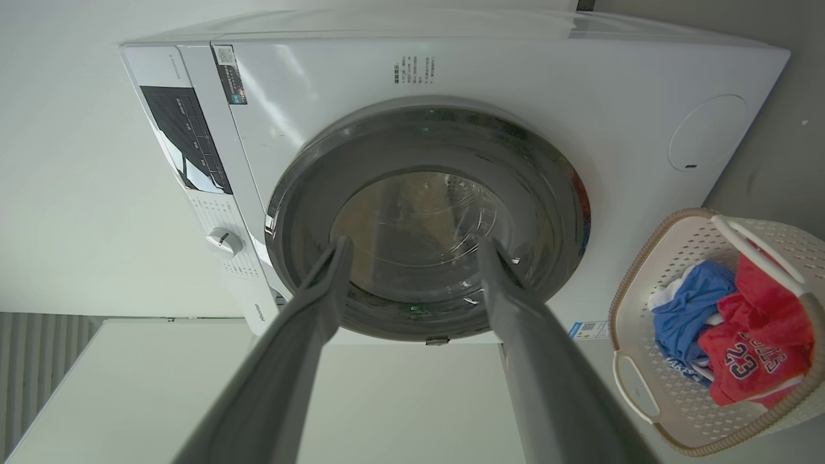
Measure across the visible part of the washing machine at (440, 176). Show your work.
True size ~ 80.8 cm
Edges: (176, 176), (717, 176)
Size in the image = 717 - 176 = 541 px
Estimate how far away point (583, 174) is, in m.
0.45
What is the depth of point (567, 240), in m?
0.47
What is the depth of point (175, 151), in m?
0.44
